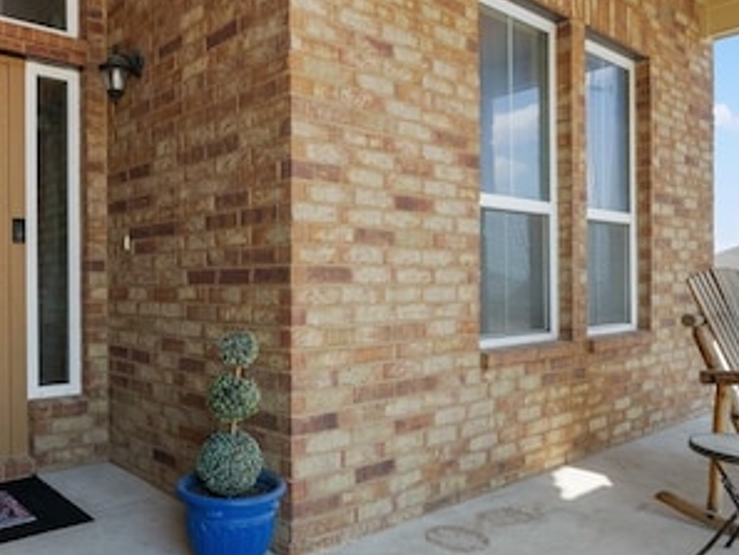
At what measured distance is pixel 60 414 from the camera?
3.18 metres

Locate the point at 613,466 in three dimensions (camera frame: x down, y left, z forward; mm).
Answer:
(1041, -1293, 3822)

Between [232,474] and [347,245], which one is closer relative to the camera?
[232,474]

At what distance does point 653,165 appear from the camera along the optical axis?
4794 mm

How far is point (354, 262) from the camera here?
260 centimetres

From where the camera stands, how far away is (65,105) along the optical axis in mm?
3267

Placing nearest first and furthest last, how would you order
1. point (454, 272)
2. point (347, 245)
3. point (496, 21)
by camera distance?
1. point (347, 245)
2. point (454, 272)
3. point (496, 21)

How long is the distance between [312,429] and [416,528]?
2.30 ft

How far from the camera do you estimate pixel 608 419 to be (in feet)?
13.7

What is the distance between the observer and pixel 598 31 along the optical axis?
13.8 ft

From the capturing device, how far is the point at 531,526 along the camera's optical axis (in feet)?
9.42

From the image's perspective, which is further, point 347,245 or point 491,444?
point 491,444

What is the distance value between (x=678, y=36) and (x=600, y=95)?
986 millimetres

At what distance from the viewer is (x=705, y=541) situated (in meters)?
2.82

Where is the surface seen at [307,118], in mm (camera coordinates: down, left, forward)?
(-599, 251, 2436)

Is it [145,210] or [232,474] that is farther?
[145,210]

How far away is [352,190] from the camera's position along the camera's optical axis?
8.52 ft

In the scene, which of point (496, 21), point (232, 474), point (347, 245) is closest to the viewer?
point (232, 474)

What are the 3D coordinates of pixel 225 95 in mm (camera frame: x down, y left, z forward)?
(-763, 621, 2661)

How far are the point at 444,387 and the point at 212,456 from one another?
1195 millimetres

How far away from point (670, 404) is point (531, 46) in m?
2.69

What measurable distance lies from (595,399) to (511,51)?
2.06 metres

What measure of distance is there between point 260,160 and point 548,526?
6.37ft
